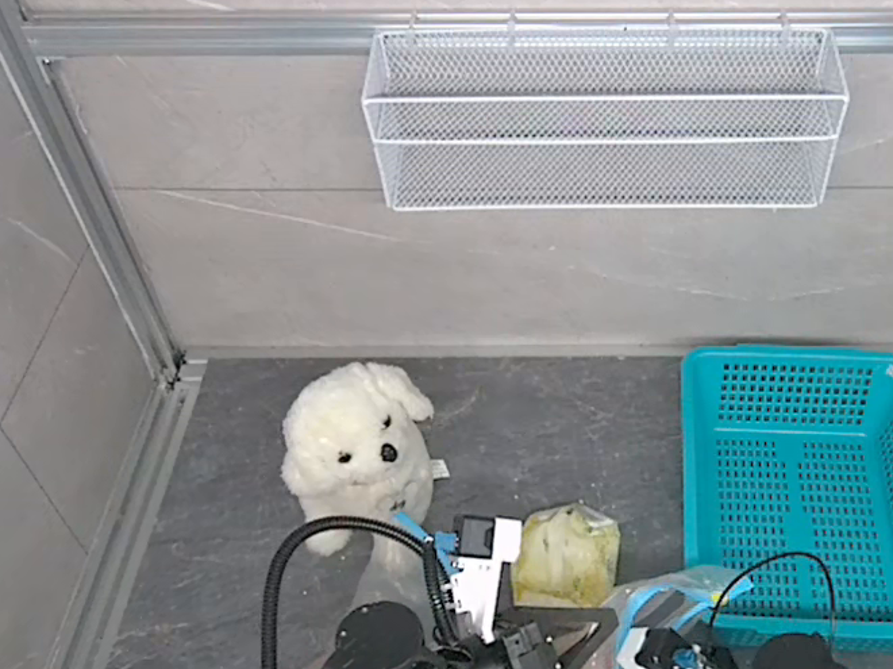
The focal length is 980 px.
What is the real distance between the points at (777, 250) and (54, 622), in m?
0.897
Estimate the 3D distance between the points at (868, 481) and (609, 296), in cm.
37.9
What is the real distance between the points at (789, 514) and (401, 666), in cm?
56.5
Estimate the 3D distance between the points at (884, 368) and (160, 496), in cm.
82.2
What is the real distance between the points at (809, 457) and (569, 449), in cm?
27.5
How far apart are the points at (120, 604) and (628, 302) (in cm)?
66.6
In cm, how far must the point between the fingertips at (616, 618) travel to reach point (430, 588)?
16.3
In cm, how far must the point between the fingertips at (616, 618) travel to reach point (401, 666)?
19.9
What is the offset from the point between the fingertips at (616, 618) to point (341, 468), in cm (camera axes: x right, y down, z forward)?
-25.2, -11.1, 15.4
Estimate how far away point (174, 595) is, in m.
1.022
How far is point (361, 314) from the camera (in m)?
1.222
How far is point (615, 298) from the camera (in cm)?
121.1
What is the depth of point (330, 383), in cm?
92.0
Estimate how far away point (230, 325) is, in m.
1.237
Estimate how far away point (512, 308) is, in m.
1.219
